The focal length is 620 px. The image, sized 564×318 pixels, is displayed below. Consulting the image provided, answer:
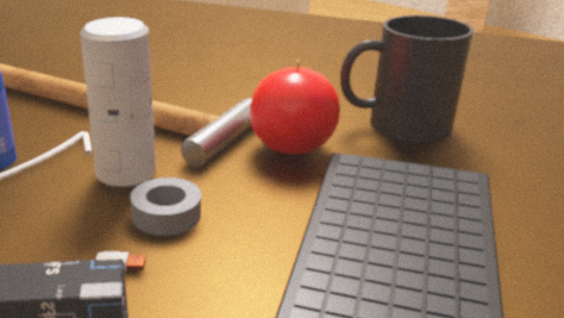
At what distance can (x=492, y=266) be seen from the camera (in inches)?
17.09

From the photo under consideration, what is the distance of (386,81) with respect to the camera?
24.36 inches

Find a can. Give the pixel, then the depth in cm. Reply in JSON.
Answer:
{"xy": [119, 100], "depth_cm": 47.9}

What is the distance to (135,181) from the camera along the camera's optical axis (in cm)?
51.7

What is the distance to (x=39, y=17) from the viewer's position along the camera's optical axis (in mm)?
974

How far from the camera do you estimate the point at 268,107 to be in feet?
1.812

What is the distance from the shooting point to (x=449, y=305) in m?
0.391

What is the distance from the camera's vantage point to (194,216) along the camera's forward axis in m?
0.472

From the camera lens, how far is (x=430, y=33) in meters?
0.655

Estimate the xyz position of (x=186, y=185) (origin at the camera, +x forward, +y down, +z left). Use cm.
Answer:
(49.4, 2.1, 7.7)

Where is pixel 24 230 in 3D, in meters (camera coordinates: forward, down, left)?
(0.458, 0.055, 0.198)
